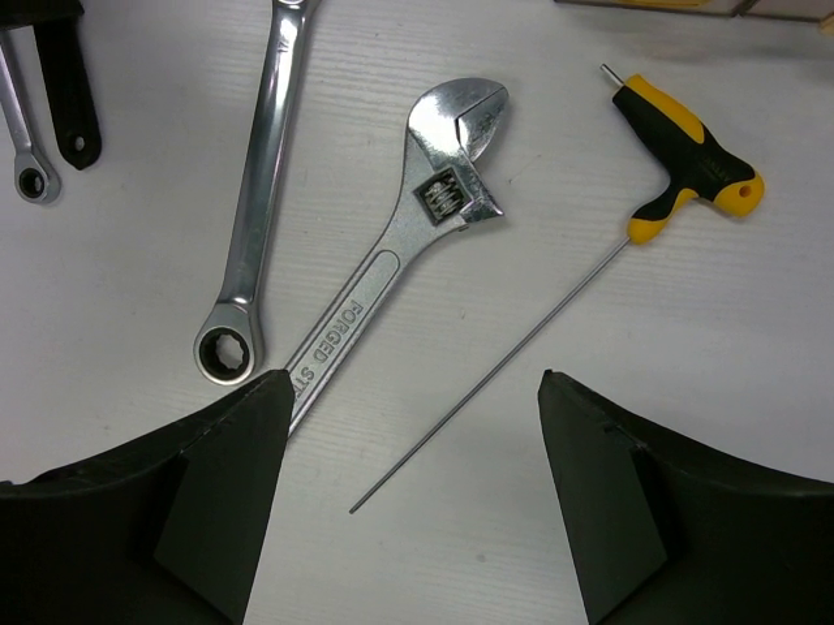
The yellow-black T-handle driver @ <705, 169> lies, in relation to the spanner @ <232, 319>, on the right side of it in the image.
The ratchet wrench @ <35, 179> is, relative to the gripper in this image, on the left.
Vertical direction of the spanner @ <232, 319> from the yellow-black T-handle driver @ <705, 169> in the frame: down
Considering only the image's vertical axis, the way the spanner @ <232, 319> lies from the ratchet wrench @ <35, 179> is down.
